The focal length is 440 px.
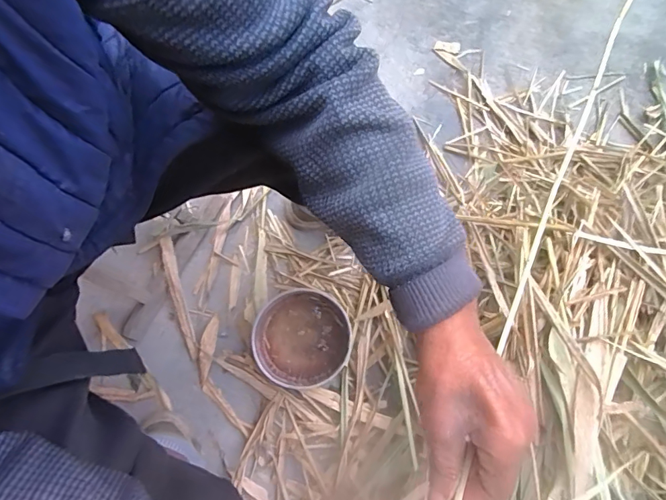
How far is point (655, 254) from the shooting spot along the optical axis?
60.6 centimetres

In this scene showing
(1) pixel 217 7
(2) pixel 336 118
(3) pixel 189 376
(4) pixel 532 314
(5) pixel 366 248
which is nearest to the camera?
(1) pixel 217 7

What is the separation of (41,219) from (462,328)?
0.253 meters

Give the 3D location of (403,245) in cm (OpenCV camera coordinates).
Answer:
(4.7, -0.3, 29.4)

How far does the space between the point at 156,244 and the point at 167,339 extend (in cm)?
17.7

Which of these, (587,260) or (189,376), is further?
(189,376)

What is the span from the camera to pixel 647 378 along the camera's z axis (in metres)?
0.562

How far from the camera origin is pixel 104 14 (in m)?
0.239

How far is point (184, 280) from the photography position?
32.75 inches

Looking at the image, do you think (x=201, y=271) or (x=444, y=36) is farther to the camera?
(x=444, y=36)

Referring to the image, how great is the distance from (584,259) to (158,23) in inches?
24.43

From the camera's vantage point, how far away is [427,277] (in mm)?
290

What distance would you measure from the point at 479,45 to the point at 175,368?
885 millimetres

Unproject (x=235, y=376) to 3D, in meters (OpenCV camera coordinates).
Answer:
(-0.168, 0.222, 0.794)

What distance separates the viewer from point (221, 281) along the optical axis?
841mm

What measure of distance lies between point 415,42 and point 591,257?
58.4cm

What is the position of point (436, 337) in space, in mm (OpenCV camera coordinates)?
(70, 59, 292)

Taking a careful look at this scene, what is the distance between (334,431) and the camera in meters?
0.761

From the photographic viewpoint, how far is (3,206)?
228mm

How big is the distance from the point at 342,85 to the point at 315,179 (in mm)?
70

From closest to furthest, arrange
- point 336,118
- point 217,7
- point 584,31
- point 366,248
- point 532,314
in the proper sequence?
point 217,7 → point 336,118 → point 366,248 → point 532,314 → point 584,31

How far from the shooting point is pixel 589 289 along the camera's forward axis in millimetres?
602

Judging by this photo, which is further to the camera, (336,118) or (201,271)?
(201,271)
